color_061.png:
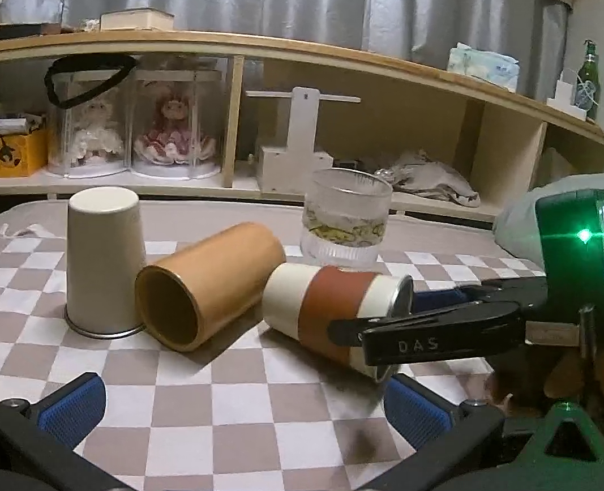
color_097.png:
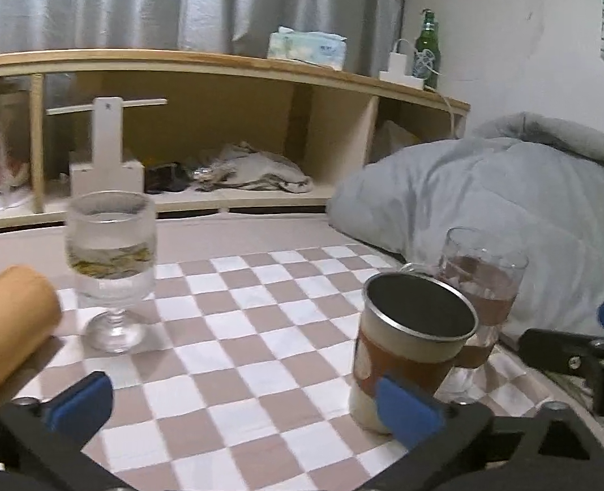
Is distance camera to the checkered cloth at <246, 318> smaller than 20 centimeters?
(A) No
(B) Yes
(A)
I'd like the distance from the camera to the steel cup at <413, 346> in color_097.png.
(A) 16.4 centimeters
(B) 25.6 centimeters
(B)
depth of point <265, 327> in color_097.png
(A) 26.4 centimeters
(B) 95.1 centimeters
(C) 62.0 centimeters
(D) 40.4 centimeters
(D)
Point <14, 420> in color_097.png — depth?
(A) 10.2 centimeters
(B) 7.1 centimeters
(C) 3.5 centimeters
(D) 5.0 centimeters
(B)
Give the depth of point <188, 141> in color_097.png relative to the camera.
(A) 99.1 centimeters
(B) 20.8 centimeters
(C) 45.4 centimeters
(A)
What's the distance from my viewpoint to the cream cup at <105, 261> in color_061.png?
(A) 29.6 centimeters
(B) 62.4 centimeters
(A)
